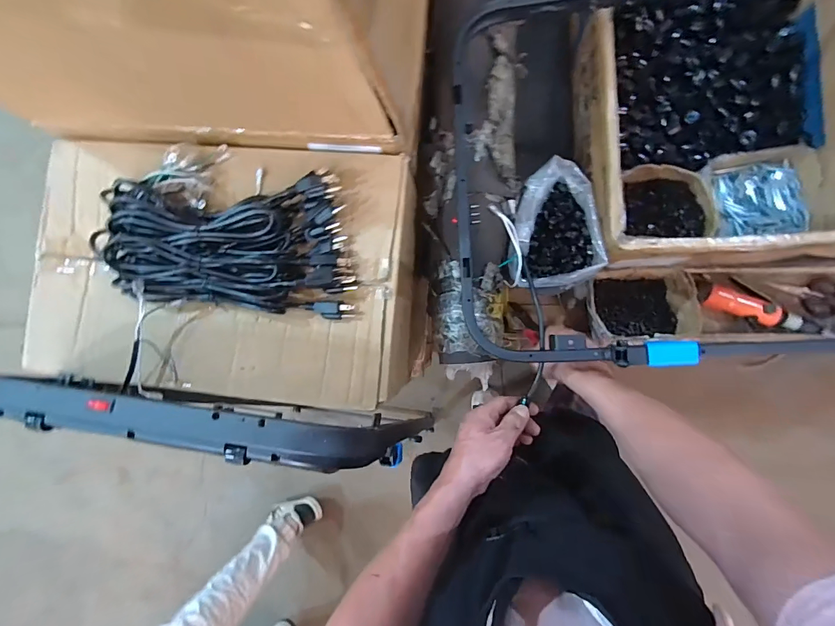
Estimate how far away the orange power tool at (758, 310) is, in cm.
70.1
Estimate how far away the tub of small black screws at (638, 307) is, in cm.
68.6
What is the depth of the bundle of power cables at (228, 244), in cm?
52.6
